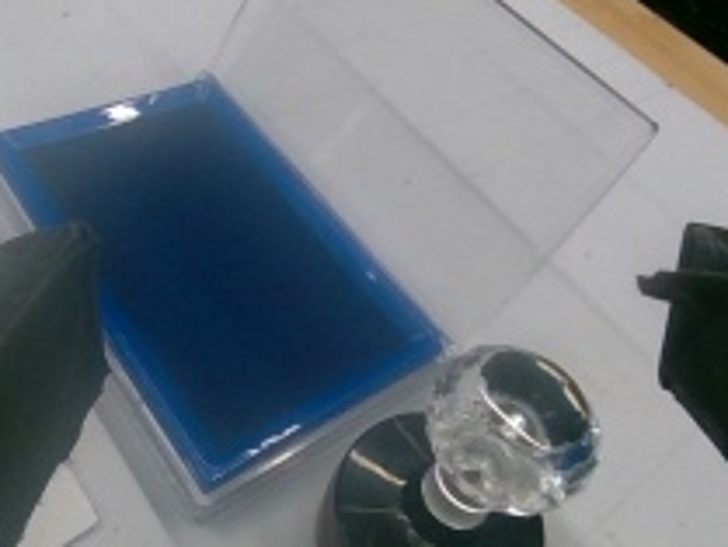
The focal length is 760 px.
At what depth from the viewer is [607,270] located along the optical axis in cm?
28.8

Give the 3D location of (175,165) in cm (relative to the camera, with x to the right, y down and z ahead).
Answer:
(-6.1, -3.5, 24.3)

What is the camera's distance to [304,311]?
22.0 cm

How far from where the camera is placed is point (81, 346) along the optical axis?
9.0 centimetres

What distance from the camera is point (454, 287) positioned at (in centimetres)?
24.3

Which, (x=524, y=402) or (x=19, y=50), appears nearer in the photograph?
(x=524, y=402)

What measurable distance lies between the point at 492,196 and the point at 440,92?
0.122 ft

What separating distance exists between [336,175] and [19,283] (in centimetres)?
19.8

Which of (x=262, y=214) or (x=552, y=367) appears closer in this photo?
(x=552, y=367)

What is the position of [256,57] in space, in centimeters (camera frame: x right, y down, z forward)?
(-4.0, -7.9, 27.1)

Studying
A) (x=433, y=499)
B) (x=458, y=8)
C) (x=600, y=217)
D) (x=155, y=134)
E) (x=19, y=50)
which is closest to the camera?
(x=433, y=499)

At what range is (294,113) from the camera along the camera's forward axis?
272 millimetres

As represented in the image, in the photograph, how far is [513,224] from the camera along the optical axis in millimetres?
224

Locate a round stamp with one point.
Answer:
(458, 513)

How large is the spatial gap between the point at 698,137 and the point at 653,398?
0.17m

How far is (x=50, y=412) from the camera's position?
0.269ft

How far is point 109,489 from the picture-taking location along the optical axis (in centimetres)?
18.7
